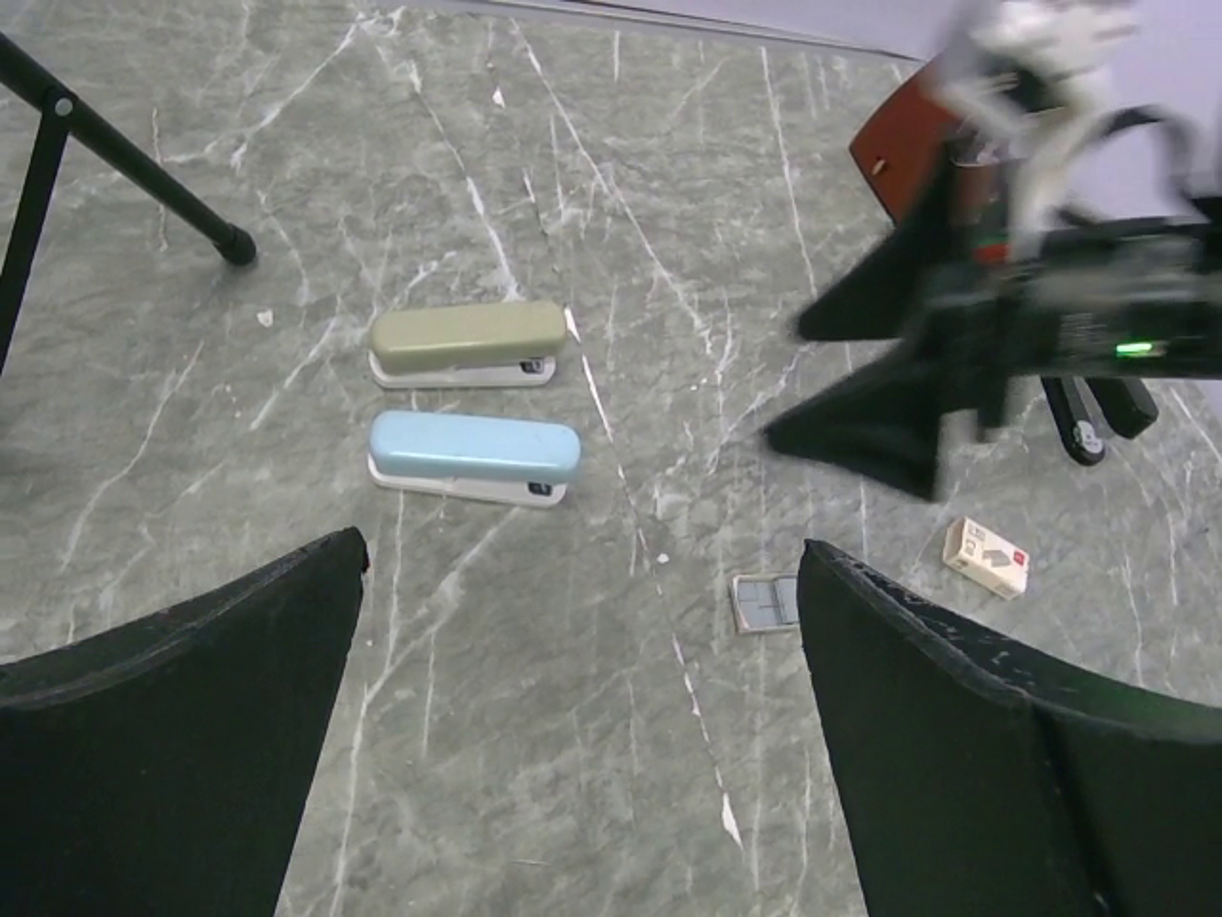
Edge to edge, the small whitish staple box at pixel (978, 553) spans 4 centimeters.
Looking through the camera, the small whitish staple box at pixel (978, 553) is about 49 centimeters away.
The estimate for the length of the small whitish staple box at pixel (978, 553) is 6 centimeters.
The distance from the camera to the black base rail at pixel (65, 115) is 26 centimeters.
